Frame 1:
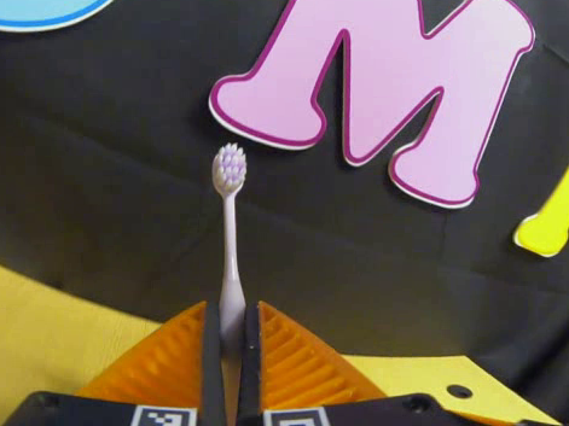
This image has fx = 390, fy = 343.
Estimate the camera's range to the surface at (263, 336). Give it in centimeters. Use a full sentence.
The camera sees the surface at (263, 336) at a depth of 12.5 centimetres.
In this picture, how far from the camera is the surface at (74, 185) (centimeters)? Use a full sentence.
In this image, the depth of the surface at (74, 185) is roughly 35.6 centimetres.
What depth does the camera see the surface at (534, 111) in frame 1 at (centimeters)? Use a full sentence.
The surface at (534, 111) in frame 1 has a depth from the camera of 44.7 centimetres.
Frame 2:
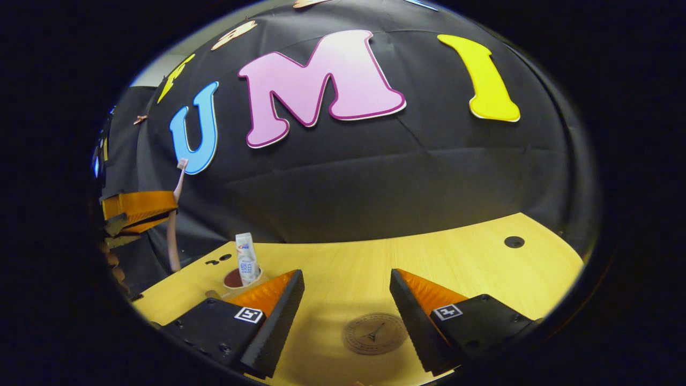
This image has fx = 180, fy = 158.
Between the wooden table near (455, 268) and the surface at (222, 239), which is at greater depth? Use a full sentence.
In terms of distance to the camera, between the wooden table near (455, 268) and the surface at (222, 239) the larger belongs to the surface at (222, 239).
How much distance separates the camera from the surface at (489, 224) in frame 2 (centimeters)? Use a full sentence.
The depth of the surface at (489, 224) in frame 2 is 34.2 centimetres.
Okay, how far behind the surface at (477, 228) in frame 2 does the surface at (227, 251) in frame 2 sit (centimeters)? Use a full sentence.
Relative to the camera, the surface at (227, 251) in frame 2 is deeper than the surface at (477, 228) in frame 2 by 15.6 centimetres.
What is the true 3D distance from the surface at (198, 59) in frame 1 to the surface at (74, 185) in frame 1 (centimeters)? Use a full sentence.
The distance of the surface at (198, 59) in frame 1 from the surface at (74, 185) in frame 1 is about 19.5 centimetres.
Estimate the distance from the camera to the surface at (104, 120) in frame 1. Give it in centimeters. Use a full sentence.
The distance between the camera and the surface at (104, 120) in frame 1 comes out to 32.5 centimetres.
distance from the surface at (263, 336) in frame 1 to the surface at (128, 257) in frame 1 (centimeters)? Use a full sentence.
The segment joining the surface at (263, 336) in frame 1 and the surface at (128, 257) in frame 1 has a length of 34.0 centimetres.
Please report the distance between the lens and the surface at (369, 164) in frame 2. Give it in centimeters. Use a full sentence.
The distance between the camera and the surface at (369, 164) in frame 2 comes out to 36.2 centimetres.
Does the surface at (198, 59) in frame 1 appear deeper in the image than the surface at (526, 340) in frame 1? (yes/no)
No.
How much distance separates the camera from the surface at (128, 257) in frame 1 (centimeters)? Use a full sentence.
Seen from the camera, the surface at (128, 257) in frame 1 lies at a depth of 41.9 centimetres.
